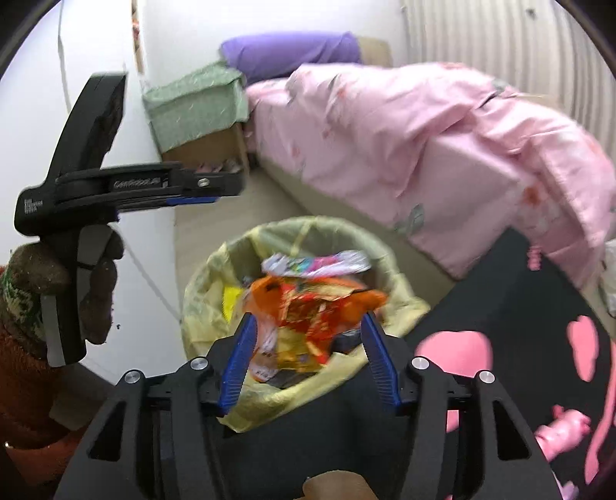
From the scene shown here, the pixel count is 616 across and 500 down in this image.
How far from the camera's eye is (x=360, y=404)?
0.425 ft

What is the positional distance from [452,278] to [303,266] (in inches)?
14.75

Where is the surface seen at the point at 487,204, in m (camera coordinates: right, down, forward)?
(0.302, -0.091, 0.312)

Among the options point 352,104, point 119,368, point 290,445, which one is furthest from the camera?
point 352,104

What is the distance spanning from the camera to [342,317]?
0.22 m

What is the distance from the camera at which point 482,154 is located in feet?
0.96

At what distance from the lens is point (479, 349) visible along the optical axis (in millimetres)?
140

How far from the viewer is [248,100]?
3.893ft

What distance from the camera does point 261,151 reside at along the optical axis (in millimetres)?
1389

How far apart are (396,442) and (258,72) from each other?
75.19 inches

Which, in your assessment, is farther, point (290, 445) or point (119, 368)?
point (119, 368)

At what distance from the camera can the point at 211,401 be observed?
6.0 centimetres

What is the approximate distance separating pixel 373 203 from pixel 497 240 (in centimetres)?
40.7

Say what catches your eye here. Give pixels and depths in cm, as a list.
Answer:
- red-and-gold snack packet (308, 319): 21.2 cm
- tissue pack (319, 263): 25.5 cm

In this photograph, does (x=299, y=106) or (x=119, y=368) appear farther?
(x=299, y=106)

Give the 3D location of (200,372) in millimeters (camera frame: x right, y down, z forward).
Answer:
(-36, 39, 68)

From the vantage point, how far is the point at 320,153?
2.508 ft

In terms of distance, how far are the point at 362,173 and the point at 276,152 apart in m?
0.73
